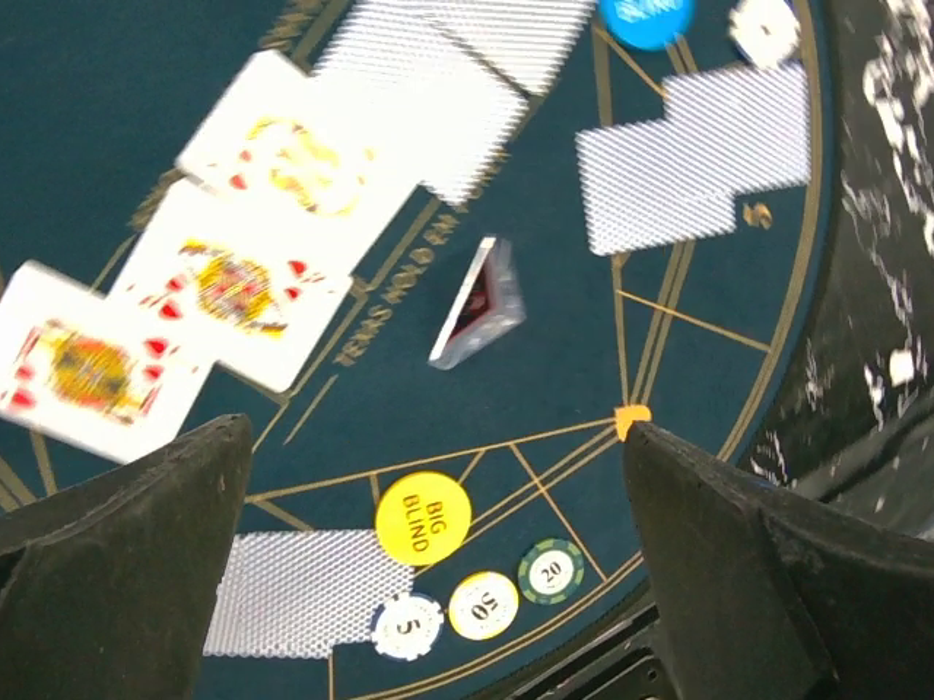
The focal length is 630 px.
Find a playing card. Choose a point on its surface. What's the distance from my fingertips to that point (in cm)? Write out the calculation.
Where the fingertips would meet: at (433, 431), depth ≈ 14.9 cm
Playing card: at (83, 371), depth ≈ 27.8 cm
Ahead = object depth - fingertip depth = 27.8 - 14.9 = 12.9 cm
Right of the fingertips ≈ -15.7 cm
Down from the fingertips ≈ -1.1 cm
Distance = √(ahead² + right² + down²) = √(12.9² + (-15.7)² + (-1.1)²) = 20.3 cm
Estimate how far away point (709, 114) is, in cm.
33.5
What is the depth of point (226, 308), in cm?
28.9
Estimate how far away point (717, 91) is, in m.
0.334
